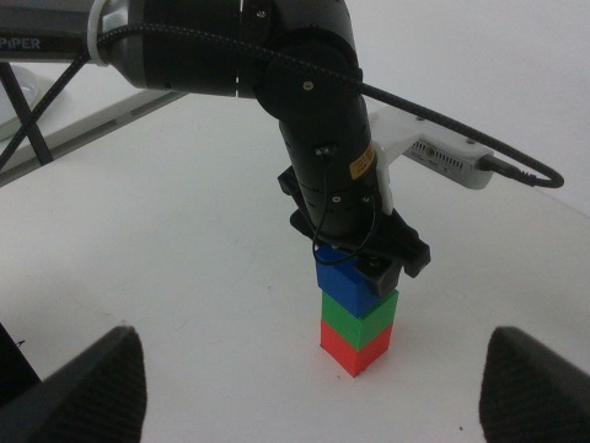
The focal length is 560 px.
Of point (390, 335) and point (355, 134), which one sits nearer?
point (355, 134)

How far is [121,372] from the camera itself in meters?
0.101

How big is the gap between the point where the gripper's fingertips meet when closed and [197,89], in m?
0.209

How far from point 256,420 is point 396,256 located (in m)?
0.230

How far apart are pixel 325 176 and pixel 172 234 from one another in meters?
0.378

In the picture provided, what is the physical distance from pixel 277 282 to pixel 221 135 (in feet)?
0.901

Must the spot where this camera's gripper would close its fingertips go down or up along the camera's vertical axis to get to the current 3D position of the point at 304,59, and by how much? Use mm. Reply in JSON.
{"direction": "up", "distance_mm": 113}

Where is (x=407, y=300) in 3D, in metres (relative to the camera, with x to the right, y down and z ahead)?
(0.124, 0.087, 0.617)

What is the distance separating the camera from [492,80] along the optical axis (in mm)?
691

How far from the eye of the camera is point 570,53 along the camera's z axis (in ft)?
1.957

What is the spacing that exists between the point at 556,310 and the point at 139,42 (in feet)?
1.716

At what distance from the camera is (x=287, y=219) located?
698mm

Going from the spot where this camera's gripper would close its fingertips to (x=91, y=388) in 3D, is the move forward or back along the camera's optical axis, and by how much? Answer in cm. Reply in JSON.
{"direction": "back", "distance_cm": 2.9}

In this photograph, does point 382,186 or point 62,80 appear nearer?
point 62,80

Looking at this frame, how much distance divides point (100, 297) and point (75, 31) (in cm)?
40.7

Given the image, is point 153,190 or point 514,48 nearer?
point 514,48

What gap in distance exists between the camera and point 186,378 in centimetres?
55.8

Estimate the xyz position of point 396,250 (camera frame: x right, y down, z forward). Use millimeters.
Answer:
(74, 21, 407)

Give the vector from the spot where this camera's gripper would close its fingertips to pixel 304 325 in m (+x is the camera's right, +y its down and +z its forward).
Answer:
(0.006, 0.080, 0.477)

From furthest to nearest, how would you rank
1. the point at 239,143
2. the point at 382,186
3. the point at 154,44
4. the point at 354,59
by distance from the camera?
the point at 239,143, the point at 382,186, the point at 354,59, the point at 154,44

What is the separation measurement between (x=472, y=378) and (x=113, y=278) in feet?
1.328

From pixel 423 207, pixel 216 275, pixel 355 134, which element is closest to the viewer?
pixel 355 134

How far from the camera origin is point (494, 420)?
11.3cm

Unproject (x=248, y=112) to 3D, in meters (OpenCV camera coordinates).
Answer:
(-0.070, -0.165, 0.842)

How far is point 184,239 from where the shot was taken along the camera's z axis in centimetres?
67.9

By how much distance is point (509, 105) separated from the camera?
2.272 feet

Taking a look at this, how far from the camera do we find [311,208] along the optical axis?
1.282 ft
